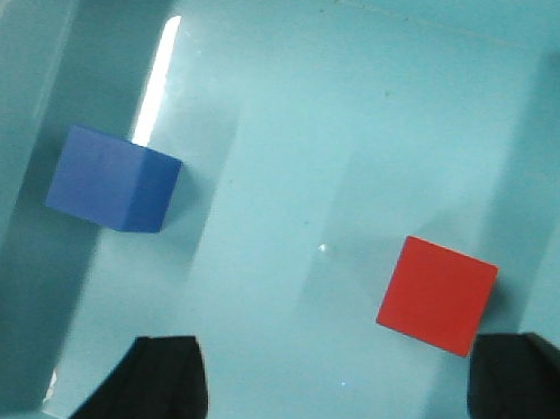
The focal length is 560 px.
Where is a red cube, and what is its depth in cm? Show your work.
Pixel: (441, 287)
Edge pixels: (391, 278), (483, 312)
Apparent size = √((483 − 391)² + (312 − 278)²) = 98 px
Real size ≈ 3.6 cm
Distance from the camera = focal length × real size ÷ apparent size = 560 × 3.6 ÷ 98 = 20.6 cm
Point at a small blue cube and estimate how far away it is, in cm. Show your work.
Pixel: (114, 183)
Edge pixels: (57, 164), (169, 201)
Apparent size = √((169 − 57)² + (201 − 164)²) = 118 px
Real size ≈ 4.8 cm
Distance from the camera = focal length × real size ÷ apparent size = 560 × 4.8 ÷ 118 = 22.8 cm
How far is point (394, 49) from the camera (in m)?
0.25
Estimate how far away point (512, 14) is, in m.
0.23
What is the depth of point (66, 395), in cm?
25.9
